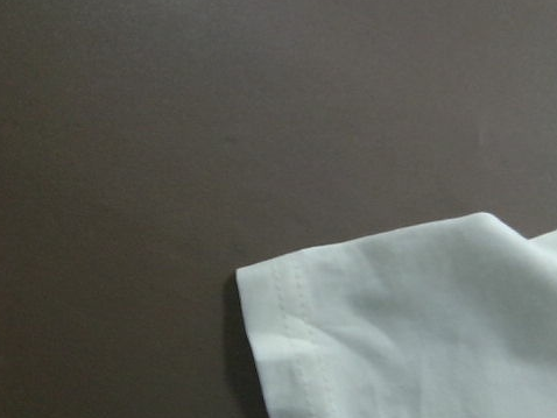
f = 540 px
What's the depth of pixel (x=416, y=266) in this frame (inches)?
~6.5 in
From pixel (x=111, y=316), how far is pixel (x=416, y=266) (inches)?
~3.8 in
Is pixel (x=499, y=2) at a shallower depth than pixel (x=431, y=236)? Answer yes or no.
no
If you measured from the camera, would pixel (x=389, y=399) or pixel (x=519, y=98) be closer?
pixel (x=389, y=399)
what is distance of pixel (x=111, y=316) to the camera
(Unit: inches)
~6.7 in
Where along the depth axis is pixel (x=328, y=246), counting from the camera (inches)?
~6.8 in
